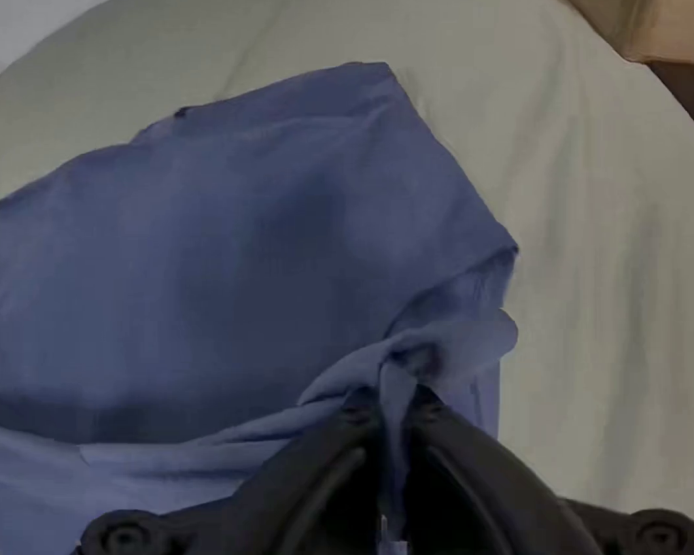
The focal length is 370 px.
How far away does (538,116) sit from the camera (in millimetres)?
226

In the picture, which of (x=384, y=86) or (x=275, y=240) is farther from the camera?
(x=384, y=86)

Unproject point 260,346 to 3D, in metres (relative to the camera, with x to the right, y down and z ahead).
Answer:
(-0.047, 0.037, 0.194)

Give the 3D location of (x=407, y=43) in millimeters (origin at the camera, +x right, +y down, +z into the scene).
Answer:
(50, -206, 281)

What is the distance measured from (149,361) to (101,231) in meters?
0.117

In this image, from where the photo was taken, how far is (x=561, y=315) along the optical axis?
173 mm

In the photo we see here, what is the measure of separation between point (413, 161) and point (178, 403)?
200 millimetres

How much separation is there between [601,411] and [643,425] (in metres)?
0.028

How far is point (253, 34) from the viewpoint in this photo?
33.4 centimetres

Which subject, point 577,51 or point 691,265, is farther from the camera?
point 577,51

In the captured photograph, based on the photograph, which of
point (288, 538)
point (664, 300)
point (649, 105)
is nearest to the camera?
point (288, 538)

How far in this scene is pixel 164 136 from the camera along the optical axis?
0.280m

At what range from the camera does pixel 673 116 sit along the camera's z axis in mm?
206

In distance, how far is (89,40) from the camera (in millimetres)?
478

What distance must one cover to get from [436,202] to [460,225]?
2.0cm

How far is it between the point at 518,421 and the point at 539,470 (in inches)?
1.07

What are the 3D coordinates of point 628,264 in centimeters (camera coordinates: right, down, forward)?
(16.3, -0.4, 17.4)

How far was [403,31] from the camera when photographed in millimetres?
291

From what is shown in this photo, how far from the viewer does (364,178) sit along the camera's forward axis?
0.221 m

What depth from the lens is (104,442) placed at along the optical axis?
0.188 m

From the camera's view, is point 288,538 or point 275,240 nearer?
point 288,538

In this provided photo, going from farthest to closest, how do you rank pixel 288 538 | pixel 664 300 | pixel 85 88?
pixel 85 88 > pixel 664 300 > pixel 288 538

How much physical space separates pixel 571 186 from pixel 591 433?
14.8 centimetres
